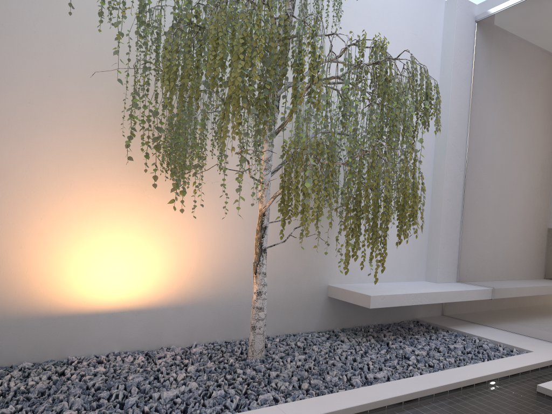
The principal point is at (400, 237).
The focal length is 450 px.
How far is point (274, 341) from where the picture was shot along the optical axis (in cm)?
364

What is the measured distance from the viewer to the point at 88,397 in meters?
2.32

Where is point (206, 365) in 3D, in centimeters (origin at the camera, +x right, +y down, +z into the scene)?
(-125, 82, 291)

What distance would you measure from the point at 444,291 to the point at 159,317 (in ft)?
7.44

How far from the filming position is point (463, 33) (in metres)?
4.72

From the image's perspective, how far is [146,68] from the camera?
2581mm

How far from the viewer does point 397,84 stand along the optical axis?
3114 millimetres

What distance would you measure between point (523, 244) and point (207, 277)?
107 inches

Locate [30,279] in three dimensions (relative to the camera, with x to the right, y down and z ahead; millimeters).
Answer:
(-2298, 258, 2797)

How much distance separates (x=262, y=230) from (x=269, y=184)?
32cm

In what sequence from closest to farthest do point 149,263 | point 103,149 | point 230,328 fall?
point 103,149 < point 149,263 < point 230,328

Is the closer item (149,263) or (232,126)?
(232,126)

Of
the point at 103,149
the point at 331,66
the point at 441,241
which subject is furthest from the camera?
the point at 441,241

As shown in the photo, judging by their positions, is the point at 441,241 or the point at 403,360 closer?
the point at 403,360

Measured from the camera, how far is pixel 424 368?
306cm

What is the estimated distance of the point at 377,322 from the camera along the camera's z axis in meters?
4.46

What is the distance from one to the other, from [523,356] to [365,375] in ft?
4.19

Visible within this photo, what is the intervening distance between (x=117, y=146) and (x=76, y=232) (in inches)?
24.0

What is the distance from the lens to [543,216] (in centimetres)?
406

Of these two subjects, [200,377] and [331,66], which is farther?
[331,66]

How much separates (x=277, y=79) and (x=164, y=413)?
84.1 inches

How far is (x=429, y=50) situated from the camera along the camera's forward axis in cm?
469

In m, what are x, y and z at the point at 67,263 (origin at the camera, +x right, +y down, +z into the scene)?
(-2.15, 0.16, 2.91)
